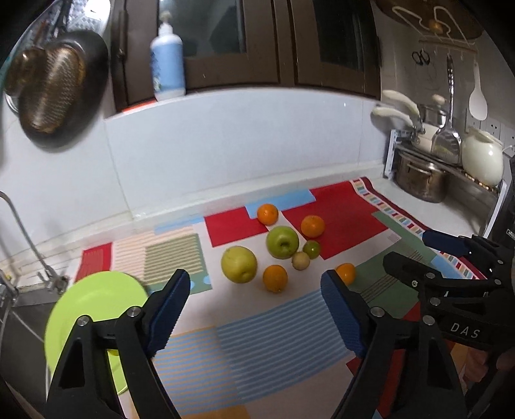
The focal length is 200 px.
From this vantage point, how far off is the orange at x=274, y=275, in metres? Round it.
Along the camera's viewing axis, the orange at x=274, y=275 is 0.24 m out.
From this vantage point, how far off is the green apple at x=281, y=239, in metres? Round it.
Along the camera's viewing axis, the green apple at x=281, y=239 is 0.28 m out.
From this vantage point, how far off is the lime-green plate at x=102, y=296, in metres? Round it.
Along the camera's viewing axis, the lime-green plate at x=102, y=296 is 0.23 m out.
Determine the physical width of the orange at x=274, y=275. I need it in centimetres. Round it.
For the orange at x=274, y=275, the width is 3 cm.
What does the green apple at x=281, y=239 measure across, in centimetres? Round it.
The physical width of the green apple at x=281, y=239 comes out to 5 cm.
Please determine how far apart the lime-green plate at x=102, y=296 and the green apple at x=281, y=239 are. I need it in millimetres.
The distance from the lime-green plate at x=102, y=296 to the green apple at x=281, y=239 is 300 mm.
